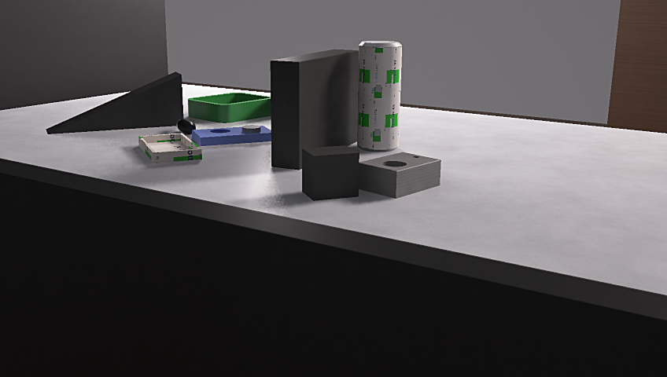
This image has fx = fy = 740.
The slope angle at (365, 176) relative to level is 90 degrees.
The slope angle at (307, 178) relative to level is 90 degrees.
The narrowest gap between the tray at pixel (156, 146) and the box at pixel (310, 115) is 4 inches.
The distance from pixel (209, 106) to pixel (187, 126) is 5 inches.
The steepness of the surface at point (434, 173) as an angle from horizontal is 90 degrees.
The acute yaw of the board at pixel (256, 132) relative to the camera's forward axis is 68 degrees.
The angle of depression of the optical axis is 15 degrees.
